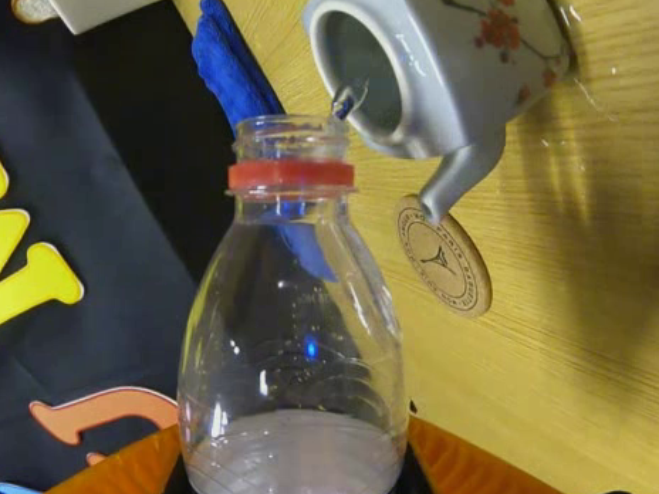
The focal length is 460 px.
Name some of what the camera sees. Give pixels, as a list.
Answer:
- open teapot (436, 48)
- water bottle (293, 396)
- coaster (443, 254)

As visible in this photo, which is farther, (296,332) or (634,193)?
(634,193)

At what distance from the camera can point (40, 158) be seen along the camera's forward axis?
19.81 inches

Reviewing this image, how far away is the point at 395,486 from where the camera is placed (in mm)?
102

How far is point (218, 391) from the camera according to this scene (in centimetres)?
9.2

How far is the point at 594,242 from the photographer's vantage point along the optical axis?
0.170 metres

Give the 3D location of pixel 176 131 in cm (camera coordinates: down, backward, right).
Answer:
(-17.3, -55.5, -20.0)

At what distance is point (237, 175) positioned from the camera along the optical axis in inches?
3.82

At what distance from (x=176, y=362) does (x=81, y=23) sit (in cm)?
55.3

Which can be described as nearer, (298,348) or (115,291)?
(298,348)

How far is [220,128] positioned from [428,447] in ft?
1.803

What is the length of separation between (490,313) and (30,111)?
1.949 feet

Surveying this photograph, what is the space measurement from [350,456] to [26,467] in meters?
0.895

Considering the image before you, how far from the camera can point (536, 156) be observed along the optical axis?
0.573ft

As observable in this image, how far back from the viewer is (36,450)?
0.624 meters

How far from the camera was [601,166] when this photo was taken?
0.145m

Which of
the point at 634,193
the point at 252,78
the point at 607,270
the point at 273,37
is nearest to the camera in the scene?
the point at 634,193

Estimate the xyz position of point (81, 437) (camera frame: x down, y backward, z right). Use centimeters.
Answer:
(38.3, -63.9, -42.2)
